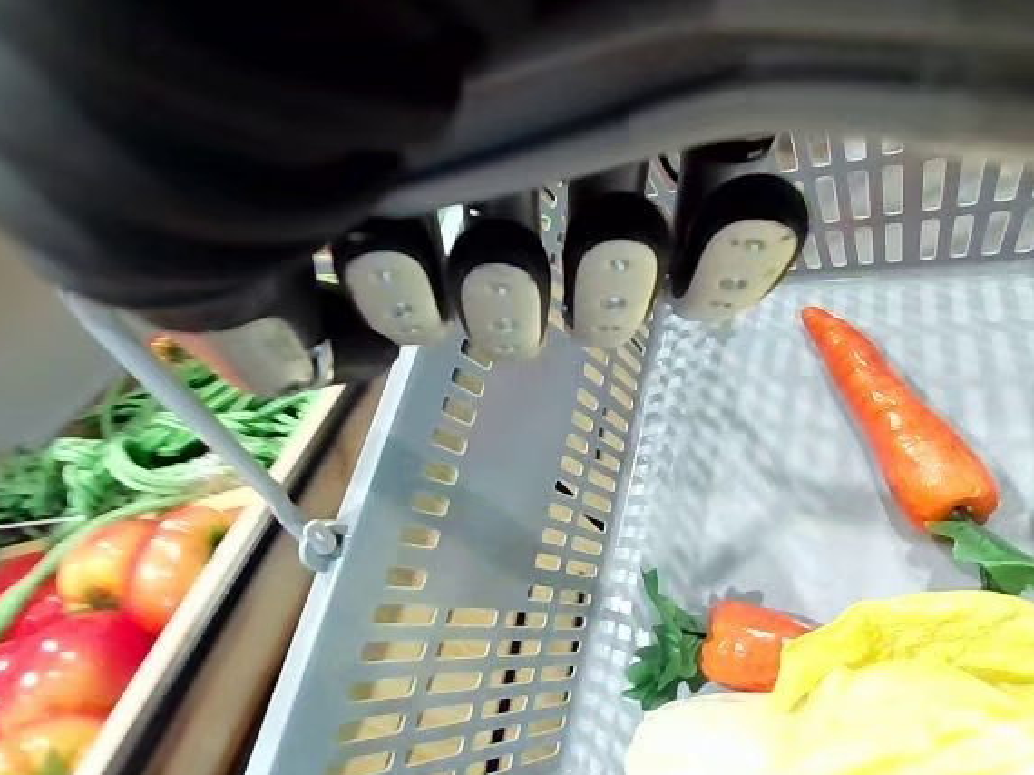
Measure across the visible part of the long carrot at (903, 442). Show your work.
Physical size ≈ 11.0 cm
Endpoints: (811, 336), (962, 509)
Size in the image = √((962 - 811)² + (509 - 336)²) = 230 px
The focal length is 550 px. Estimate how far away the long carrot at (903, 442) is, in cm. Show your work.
Depth = focal length × physical size / size in the image = 550 × 11.0 / 230 = 26.3 cm
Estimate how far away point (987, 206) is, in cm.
26.9
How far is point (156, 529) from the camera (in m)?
0.429
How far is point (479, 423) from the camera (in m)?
0.228
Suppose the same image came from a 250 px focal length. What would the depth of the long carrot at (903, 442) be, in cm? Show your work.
Depth = focal length × physical size / size in the image = 250 × 11.0 / 230 = 12.0 cm
